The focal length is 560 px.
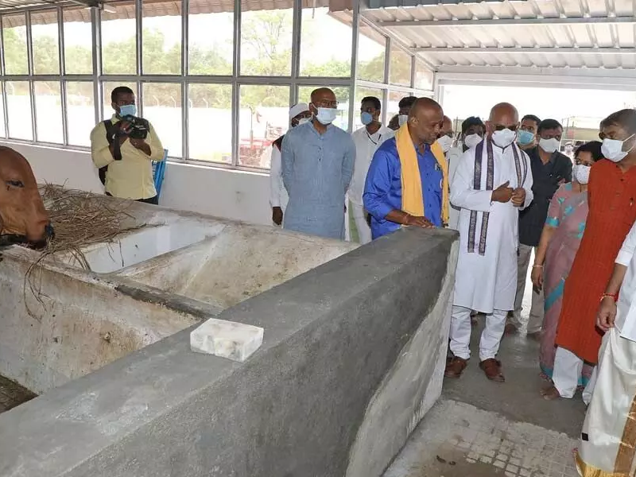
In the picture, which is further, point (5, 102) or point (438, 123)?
point (5, 102)

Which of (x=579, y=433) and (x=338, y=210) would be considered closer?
(x=579, y=433)

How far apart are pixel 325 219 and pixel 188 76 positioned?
4873 millimetres

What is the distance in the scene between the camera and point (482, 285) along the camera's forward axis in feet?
11.0

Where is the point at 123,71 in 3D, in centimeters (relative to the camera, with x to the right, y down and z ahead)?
(-300, -258, 864)

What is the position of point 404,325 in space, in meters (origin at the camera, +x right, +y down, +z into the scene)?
(0.37, 0.37, 2.37)

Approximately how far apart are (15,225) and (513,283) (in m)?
2.71

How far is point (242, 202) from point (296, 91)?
164cm

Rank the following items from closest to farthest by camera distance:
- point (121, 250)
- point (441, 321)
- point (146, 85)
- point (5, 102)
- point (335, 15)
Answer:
point (441, 321)
point (121, 250)
point (335, 15)
point (146, 85)
point (5, 102)

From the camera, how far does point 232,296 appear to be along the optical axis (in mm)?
3294

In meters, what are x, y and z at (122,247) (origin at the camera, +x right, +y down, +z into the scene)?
(-1.22, 0.06, 3.49)

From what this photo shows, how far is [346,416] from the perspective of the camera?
6.58ft

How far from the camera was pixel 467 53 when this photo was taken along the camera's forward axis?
7.88 metres

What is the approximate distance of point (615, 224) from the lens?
2851mm

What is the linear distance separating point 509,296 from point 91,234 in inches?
103

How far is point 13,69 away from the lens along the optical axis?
10215 mm

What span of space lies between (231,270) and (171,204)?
203 inches

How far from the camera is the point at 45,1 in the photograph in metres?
8.95

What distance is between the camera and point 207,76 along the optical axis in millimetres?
7728

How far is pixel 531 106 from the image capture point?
815 centimetres

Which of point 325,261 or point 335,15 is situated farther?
point 335,15

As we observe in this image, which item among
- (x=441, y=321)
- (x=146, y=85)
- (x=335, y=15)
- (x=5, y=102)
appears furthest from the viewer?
(x=5, y=102)

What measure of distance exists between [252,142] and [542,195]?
4330 mm
